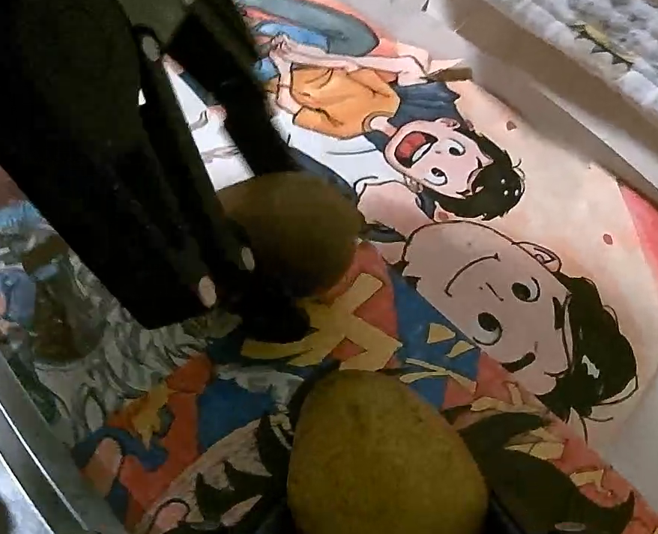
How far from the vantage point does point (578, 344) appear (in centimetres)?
23.3

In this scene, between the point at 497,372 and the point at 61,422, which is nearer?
the point at 61,422

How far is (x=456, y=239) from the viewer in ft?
0.864

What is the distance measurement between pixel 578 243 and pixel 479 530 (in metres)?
0.206

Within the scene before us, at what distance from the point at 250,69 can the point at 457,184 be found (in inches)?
5.62

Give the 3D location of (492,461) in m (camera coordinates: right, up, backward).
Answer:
(0.059, -0.070, -0.189)

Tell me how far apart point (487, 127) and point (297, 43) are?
0.134 m

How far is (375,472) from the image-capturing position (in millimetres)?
113

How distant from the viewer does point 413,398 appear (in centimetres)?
13.2

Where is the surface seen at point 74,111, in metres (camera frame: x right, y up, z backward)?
(-0.048, 0.031, -0.096)

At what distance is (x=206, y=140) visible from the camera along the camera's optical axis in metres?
0.283

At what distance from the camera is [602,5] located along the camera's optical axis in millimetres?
229

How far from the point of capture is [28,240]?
0.729 ft

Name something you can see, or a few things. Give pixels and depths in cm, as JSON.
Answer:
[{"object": "green pear", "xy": [383, 496], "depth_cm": 11.0}]

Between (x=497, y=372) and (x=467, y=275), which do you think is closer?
(x=497, y=372)

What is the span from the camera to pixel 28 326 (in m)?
0.196

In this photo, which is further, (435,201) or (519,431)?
(435,201)

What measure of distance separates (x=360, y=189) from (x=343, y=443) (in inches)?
6.86
